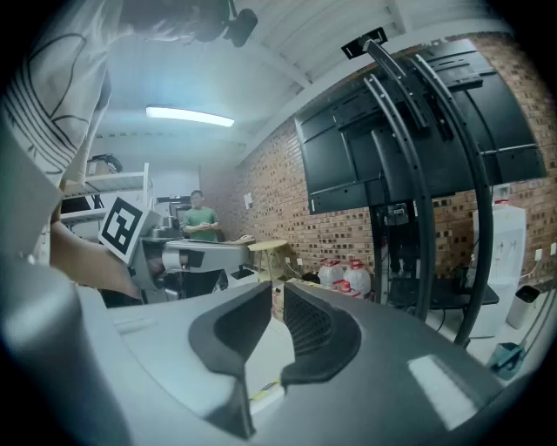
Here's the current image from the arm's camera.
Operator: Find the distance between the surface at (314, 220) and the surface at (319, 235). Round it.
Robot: 0.2 m.
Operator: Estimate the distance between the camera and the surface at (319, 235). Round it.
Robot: 1.5 m.
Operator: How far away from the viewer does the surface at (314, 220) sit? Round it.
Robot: 1.5 m.
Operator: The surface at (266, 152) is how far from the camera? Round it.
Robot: 2.0 m.
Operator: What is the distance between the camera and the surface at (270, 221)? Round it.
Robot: 2.1 m.
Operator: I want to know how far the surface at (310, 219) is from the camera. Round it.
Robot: 1.6 m.
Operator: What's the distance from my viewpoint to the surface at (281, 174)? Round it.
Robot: 1.8 m.
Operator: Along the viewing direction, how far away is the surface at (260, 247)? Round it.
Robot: 1.5 m.
